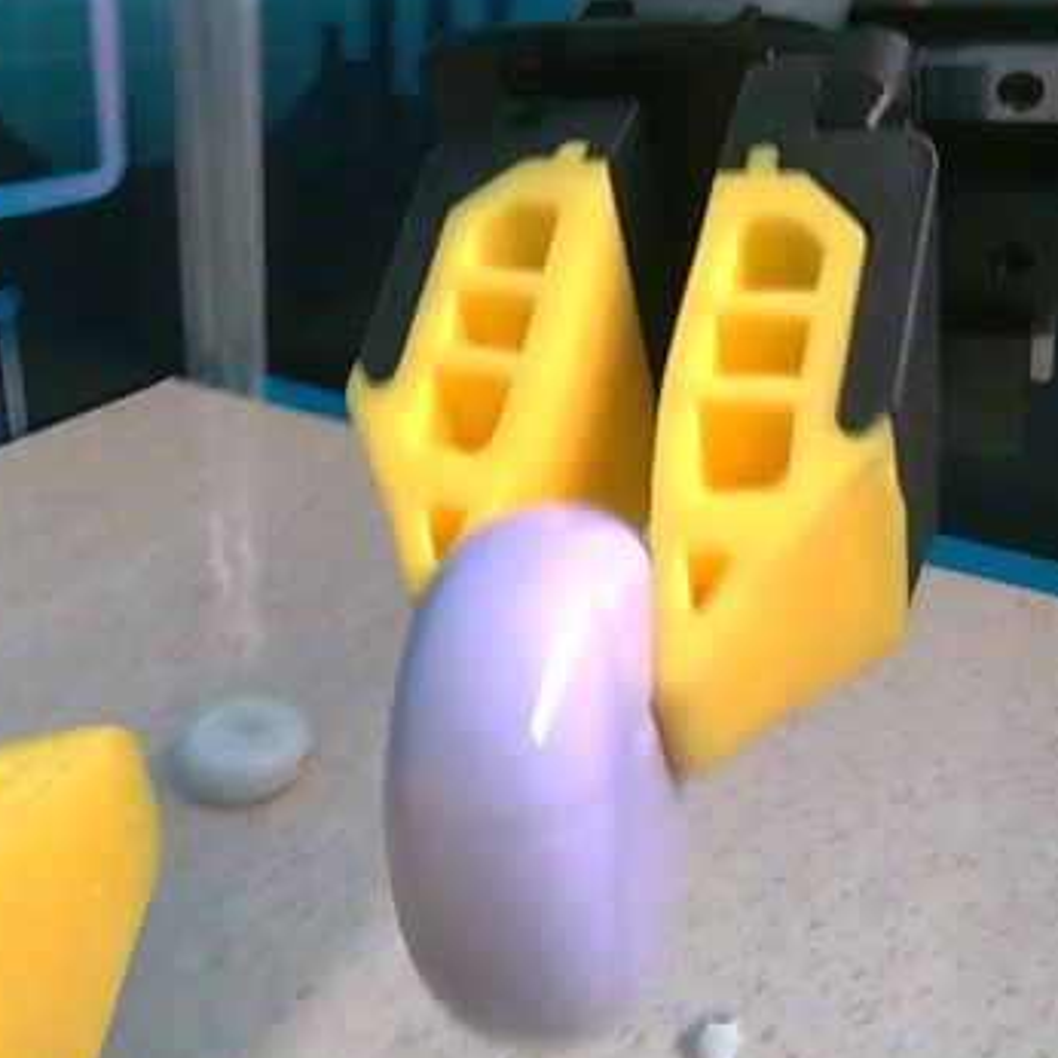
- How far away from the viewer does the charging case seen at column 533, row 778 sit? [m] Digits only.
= 0.095
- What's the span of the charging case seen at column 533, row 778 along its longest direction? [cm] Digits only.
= 4.5
